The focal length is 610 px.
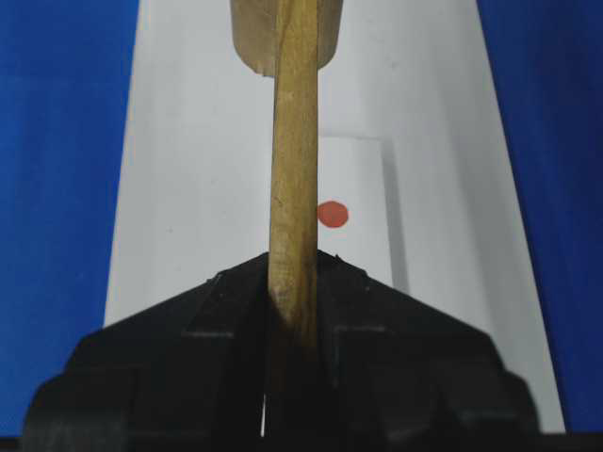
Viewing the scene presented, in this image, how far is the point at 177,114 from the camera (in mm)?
342

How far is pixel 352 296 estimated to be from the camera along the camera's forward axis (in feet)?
0.352

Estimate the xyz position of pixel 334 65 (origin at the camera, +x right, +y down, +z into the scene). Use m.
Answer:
(0.022, -0.102, 0.368)

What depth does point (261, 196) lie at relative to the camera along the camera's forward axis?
1.054 ft

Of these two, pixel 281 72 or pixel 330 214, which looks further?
pixel 330 214

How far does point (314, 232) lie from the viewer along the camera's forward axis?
0.436 feet

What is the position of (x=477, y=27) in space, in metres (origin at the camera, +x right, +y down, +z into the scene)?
(0.115, -0.133, 0.393)

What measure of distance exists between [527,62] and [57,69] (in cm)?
28.3

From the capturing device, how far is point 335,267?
0.414 ft

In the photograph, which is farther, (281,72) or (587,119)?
(587,119)

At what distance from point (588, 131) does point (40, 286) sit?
0.306 m

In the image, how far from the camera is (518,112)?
0.367m

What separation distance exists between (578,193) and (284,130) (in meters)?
0.259

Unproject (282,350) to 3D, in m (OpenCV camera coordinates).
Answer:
(-0.003, 0.024, 0.124)

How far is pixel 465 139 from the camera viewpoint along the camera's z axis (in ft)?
1.144

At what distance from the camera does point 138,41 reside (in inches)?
14.36

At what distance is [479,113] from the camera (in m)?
0.359

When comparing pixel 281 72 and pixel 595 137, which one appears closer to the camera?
pixel 281 72

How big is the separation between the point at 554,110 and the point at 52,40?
30.1 centimetres

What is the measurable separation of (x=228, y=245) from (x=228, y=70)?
0.114 m

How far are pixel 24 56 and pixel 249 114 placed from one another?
137 mm
